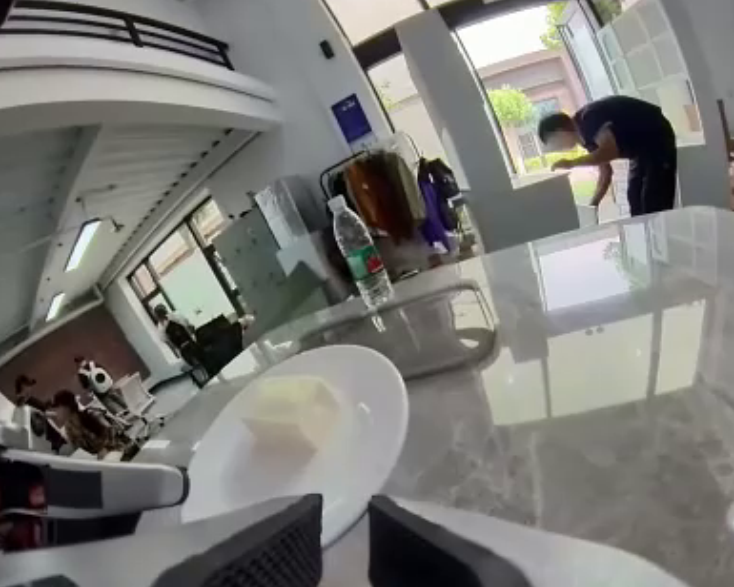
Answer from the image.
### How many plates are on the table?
There is one plate on the table.

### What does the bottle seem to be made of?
Clear plastic.

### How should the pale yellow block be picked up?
Gently, by its sides, without squeezing hard.

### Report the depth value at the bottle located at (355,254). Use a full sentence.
Looking through the camera, the bottle located at (355,254) is about 0.6 metres away.

